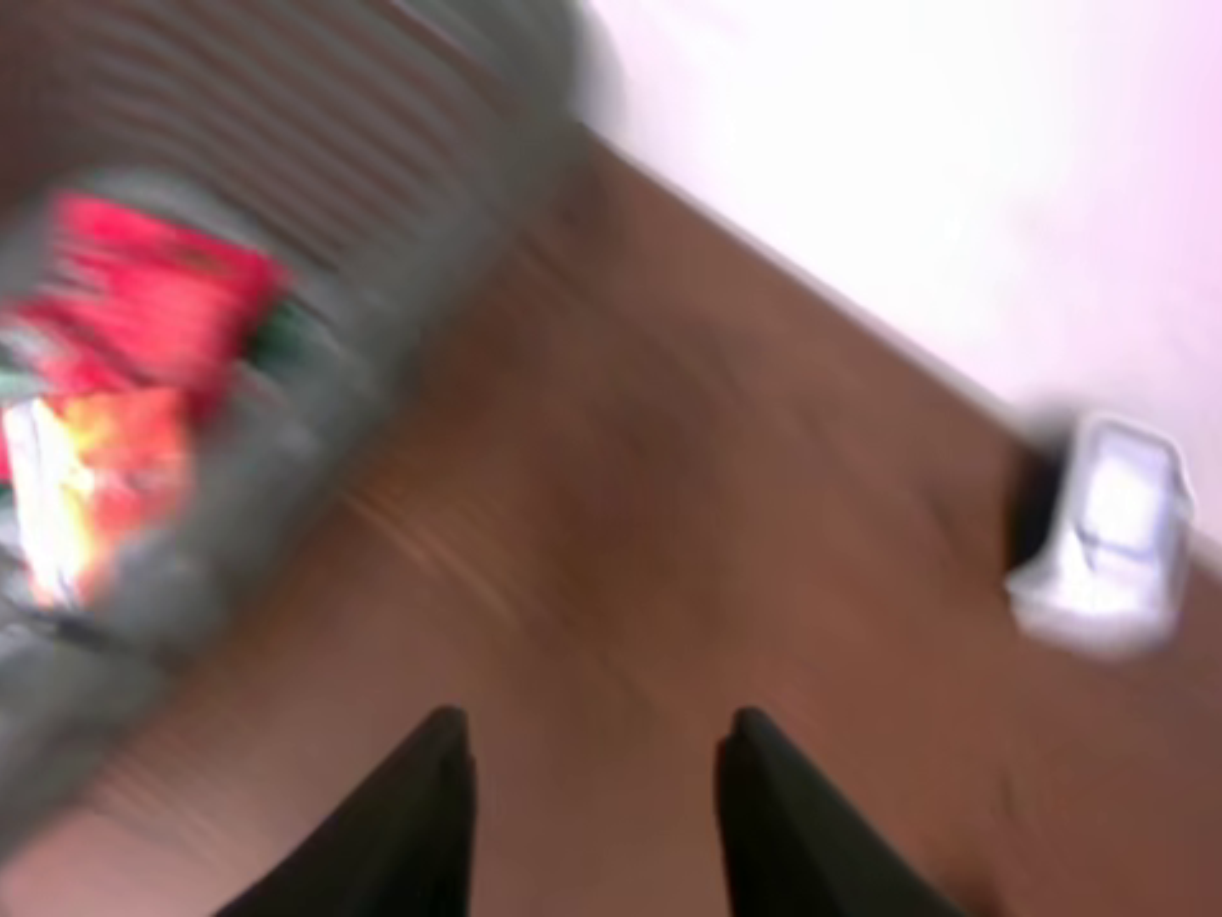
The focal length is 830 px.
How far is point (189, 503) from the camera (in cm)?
39.2
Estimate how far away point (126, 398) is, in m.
0.396
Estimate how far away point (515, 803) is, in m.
0.452
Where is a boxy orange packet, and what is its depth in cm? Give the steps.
Position in the image: (100, 447)
Edges: (17, 508), (191, 486)
Apparent size = √((191 − 17)² + (508 − 486)²) = 175 px
Actual size ≈ 8.2 cm
Depth = focal length × actual size ÷ apparent size = 830 × 8.2 ÷ 175 = 38.9 cm
